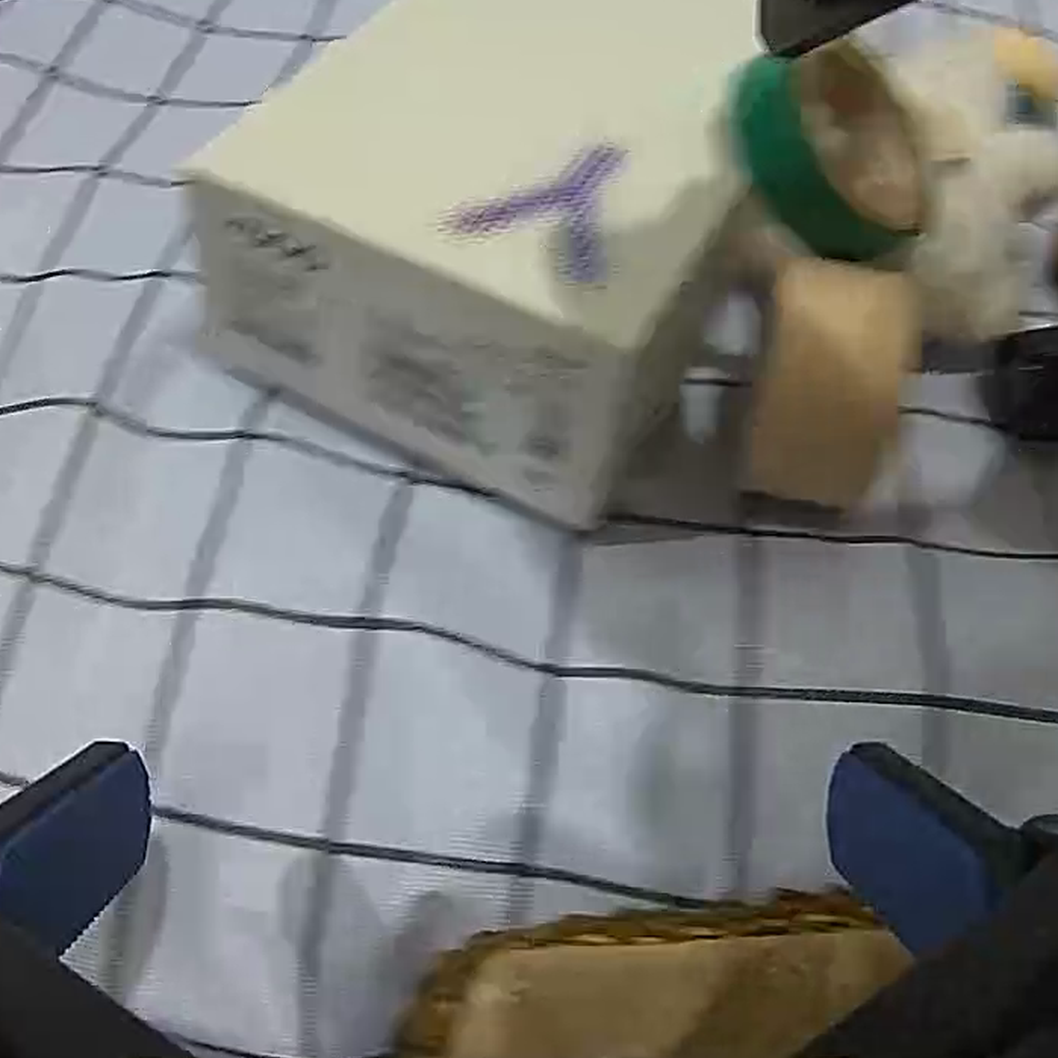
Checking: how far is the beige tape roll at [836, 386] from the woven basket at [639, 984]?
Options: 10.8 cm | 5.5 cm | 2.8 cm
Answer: 10.8 cm
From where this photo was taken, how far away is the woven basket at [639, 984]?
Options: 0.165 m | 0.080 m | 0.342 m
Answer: 0.165 m
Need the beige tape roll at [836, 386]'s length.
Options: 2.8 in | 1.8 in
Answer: 1.8 in
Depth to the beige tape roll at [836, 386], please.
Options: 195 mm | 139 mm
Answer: 195 mm
